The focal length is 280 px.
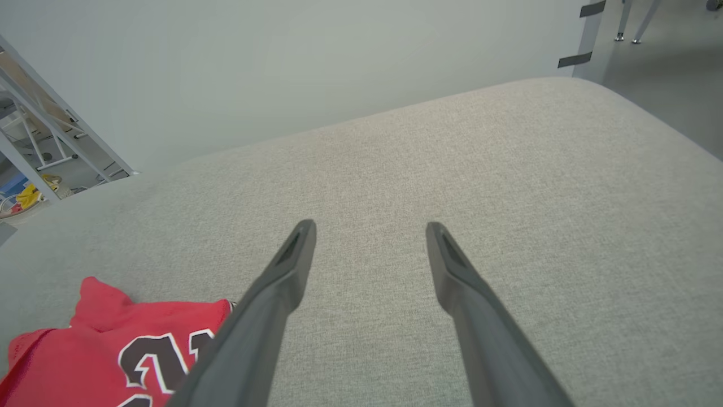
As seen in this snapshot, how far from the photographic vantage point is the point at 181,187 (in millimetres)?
408

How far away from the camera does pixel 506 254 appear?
8.59 inches

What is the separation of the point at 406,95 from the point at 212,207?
0.476 meters

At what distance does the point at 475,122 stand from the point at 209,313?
1.165 feet

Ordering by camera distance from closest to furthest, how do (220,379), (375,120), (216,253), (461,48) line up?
1. (220,379)
2. (216,253)
3. (375,120)
4. (461,48)

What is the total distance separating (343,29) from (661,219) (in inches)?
21.65

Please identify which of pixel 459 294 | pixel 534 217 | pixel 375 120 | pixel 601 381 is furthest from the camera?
pixel 375 120

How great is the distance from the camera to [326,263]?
0.249m

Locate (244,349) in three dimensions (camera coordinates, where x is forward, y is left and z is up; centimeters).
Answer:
(6.1, 2.6, -3.3)

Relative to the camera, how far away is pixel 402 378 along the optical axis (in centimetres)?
18.1

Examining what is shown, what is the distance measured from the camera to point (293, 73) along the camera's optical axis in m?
0.599

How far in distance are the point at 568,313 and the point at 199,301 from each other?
0.298 m

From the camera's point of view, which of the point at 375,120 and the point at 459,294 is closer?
the point at 459,294

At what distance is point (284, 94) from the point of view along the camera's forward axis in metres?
0.632

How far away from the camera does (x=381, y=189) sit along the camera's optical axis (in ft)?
0.979

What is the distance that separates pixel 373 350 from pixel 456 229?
12.0cm

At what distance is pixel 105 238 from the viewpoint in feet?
1.193

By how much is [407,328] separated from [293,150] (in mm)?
303

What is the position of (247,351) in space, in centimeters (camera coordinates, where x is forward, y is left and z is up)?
(6.1, 2.5, -3.3)

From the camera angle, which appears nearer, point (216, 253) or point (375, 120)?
point (216, 253)

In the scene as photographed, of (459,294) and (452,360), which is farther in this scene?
(452,360)

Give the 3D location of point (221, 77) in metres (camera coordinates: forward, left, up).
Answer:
(0.605, 0.308, 0.274)

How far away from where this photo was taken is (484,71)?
0.589 m
